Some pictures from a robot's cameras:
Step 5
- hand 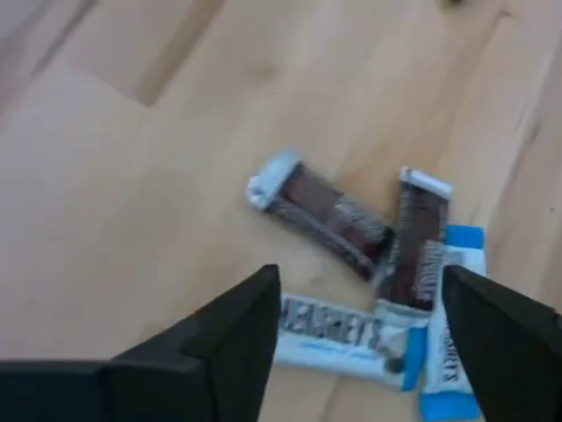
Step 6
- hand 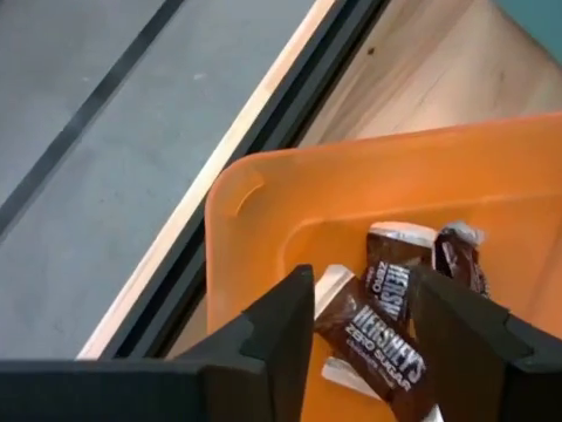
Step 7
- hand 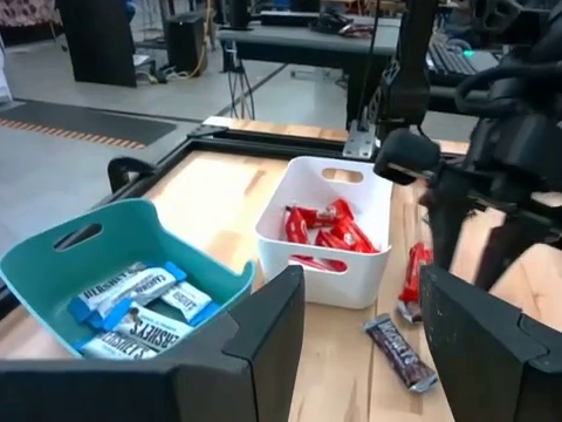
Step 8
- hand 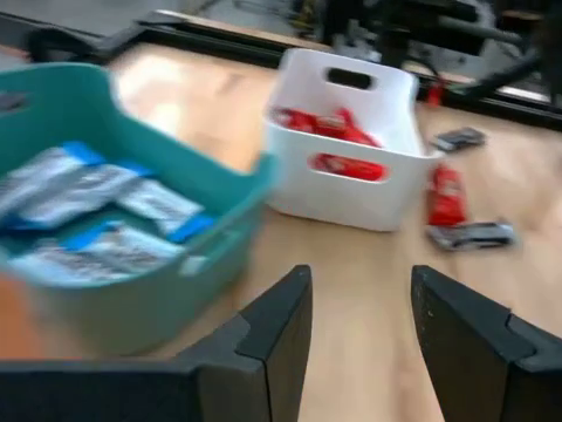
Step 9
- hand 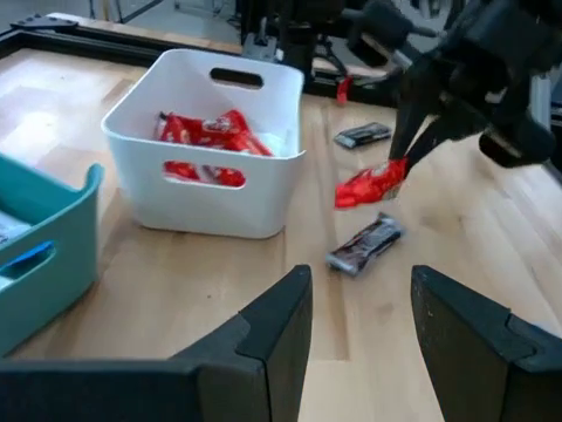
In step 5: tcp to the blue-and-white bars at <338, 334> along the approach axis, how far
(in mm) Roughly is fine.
About 45 mm.
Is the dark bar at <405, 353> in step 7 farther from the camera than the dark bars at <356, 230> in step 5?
Yes.
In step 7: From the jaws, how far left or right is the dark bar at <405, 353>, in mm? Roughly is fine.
Right 60 mm.
